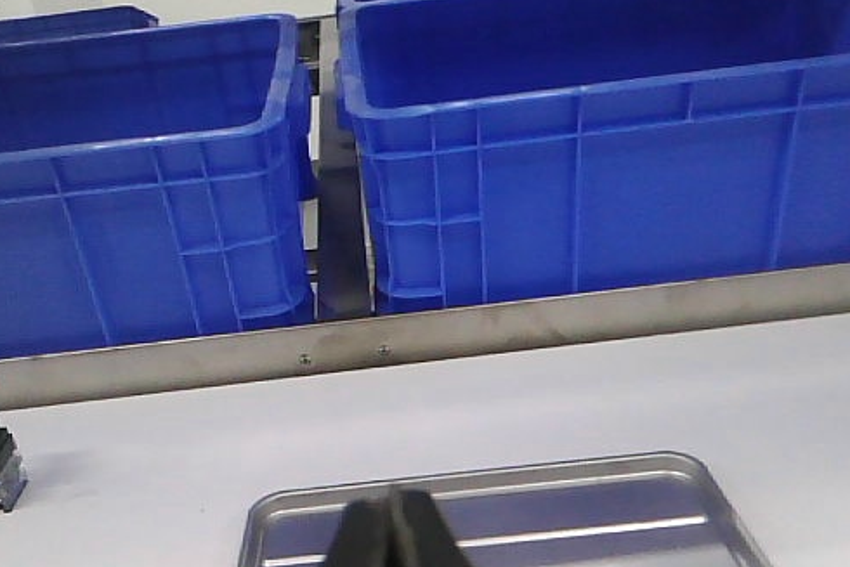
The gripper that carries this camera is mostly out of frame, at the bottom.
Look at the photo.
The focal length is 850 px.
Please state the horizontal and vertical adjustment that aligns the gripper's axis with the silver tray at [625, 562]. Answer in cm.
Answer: The gripper should go 11.0 cm right and 16.8 cm down.
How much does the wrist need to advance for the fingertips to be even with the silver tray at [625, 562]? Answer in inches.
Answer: Estimated 9.2 in.
